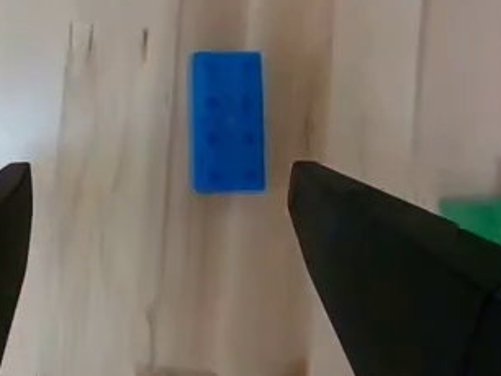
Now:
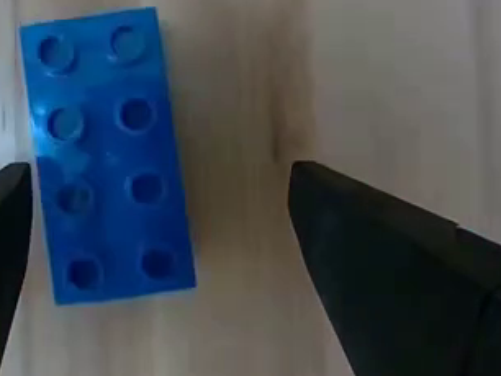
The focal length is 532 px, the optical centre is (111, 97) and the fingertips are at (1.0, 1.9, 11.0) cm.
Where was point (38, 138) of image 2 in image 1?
[200, 108]
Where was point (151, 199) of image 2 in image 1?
[250, 143]
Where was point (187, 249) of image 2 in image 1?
[263, 170]
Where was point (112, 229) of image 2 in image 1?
[229, 155]
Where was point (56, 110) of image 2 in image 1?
[211, 97]
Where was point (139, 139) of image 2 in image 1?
[247, 116]
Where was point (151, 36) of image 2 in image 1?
[257, 67]
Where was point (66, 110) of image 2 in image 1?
[215, 98]
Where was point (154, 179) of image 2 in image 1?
[252, 135]
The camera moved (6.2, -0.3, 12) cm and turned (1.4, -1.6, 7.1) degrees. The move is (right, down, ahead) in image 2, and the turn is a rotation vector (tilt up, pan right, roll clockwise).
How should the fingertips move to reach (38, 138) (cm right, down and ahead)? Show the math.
Match in image 1: (200, 108)
Lens distortion: small
With the camera's turn undone = (200, 108) rotated by (-1.4, 1.6, -7.1) degrees = (217, 109)
Parallax in x = 217 - 38 = 179 px
Pixels from centre = 217 - 111 = 106 px
Depth = (focal length * move right - pixels from centre * move ahead) / parallax = (532 * 6.2 - 106 * 12) / 179 = (3298.4 - 1272) / 179 = 2026.4 / 179 = 11.3 cm
Right of the camera = (x - centre x) * depth / focal length = (38 - 111) * 11.3 / 532 = -1.6 cm
Down from the camera = (y - centre y) * depth / focal length = (138 - 97) * 11.3 / 532 = 0.9 cm
From the fingertips = (right, down, depth) - fingertips = (-1.6, 0.9, 11.3) - (1.0, 1.9, 11.0) = (-2.6, -1.0, 0.3) cm
Is that point where the fingertips would close? maybe
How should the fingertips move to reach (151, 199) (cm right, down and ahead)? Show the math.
Match in image 1: (250, 143)
Lens distortion: small
With the camera's turn undone = (250, 143) rotated by (-1.4, 1.6, -7.1) degrees = (272, 138)
Parallax in x = 272 - 151 = 121 px
Pixels from centre = 272 - 111 = 161 px
Depth = (focal length * move right - pixels from centre * move ahead) / parallax = (532 * 6.2 - 161 * 12) / 121 = (3298.4 - 1932) / 121 = 1366.4 / 121 = 11.3 cm
Right of the camera = (x - centre x) * depth / focal length = (151 - 111) * 11.3 / 532 = 0.8 cm
Down from the camera = (y - centre y) * depth / focal length = (199 - 97) * 11.3 / 532 = 2.2 cm
From the fingertips = (right, down, depth) - fingertips = (0.8, 2.2, 11.3) - (1.0, 1.9, 11.0) = (-0.2, 0.3, 0.3) cm
Is that point where the fingertips would close? yes
